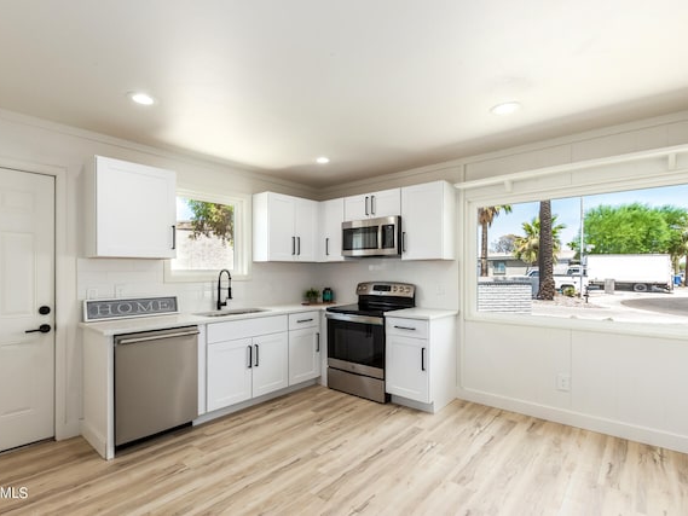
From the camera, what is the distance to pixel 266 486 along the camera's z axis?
2.28 metres

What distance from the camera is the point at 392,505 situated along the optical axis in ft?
6.94

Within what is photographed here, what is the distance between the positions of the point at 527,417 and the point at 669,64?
2782mm

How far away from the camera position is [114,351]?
2.56 meters

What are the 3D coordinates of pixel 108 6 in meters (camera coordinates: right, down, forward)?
(-1.01, -1.08, 1.55)

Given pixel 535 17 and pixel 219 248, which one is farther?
pixel 219 248

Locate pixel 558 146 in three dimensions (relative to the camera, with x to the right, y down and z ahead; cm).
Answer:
(185, -96, 330)

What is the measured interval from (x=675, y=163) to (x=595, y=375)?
67.0 inches

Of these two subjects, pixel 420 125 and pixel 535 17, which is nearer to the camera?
pixel 535 17

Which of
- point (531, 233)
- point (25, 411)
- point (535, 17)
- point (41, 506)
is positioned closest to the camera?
point (535, 17)

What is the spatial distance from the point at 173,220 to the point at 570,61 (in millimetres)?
3031

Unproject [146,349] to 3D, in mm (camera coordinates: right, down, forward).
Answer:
(-1470, 683, 2714)

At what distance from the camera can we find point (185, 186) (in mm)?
3617

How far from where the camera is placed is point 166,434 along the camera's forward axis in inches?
115

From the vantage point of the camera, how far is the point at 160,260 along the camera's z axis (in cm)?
339

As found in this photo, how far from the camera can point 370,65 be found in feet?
6.80

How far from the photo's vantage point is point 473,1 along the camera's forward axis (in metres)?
1.58

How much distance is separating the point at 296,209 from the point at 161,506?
3.07 metres

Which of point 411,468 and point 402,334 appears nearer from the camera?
point 411,468

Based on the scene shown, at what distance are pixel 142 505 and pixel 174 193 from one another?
2.31 m

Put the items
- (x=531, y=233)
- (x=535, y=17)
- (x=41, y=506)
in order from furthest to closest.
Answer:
(x=531, y=233) > (x=41, y=506) > (x=535, y=17)

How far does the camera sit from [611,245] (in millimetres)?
3169

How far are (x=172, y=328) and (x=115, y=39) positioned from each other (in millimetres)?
1965
